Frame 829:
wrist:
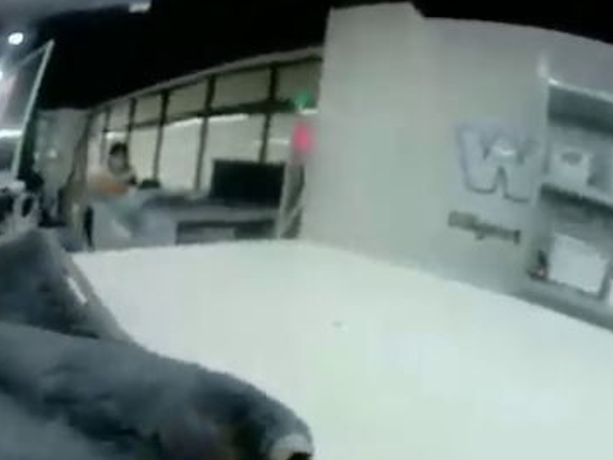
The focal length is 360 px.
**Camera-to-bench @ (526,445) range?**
0.7 ft

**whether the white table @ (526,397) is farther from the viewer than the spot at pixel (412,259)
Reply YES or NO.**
NO

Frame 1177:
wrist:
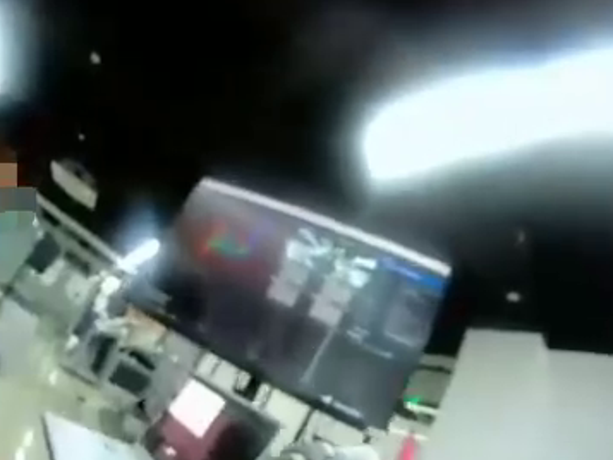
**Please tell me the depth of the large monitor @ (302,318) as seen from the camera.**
2.1 ft

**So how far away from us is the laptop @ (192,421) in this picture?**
2.1 ft

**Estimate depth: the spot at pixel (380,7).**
4.9 ft

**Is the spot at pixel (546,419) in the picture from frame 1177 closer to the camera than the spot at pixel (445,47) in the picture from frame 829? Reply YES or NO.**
YES

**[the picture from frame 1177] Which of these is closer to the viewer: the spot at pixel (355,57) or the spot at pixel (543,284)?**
The spot at pixel (355,57)

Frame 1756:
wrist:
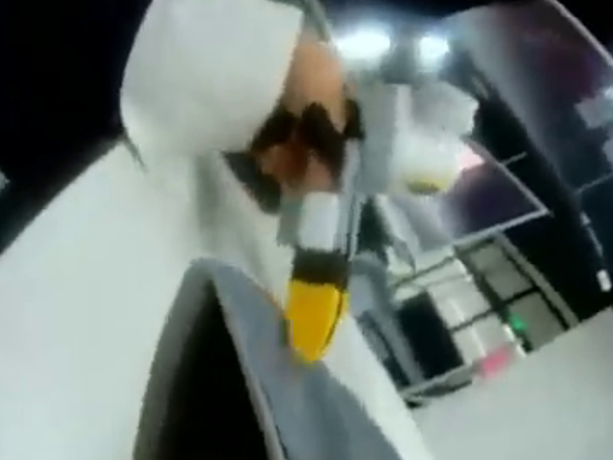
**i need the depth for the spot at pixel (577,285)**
9.6 ft

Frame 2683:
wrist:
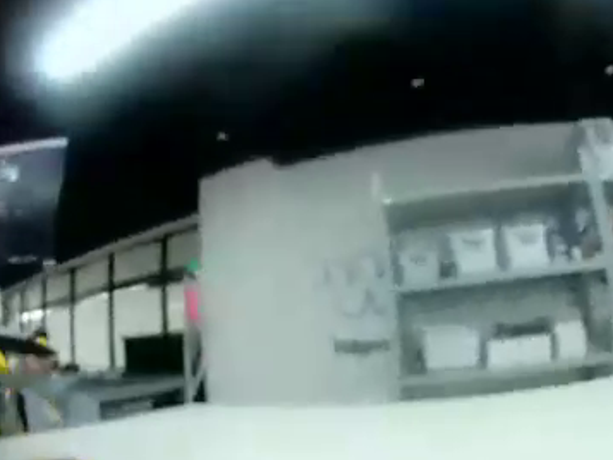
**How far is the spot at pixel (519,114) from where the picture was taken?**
8.9 ft

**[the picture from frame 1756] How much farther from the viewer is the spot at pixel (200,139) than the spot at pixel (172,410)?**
0.3 ft

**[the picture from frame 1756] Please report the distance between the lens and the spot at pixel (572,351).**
7.4 ft

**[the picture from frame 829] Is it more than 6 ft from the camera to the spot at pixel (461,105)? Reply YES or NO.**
YES

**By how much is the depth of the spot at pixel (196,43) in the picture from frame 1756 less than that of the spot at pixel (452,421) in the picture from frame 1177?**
7.6 ft

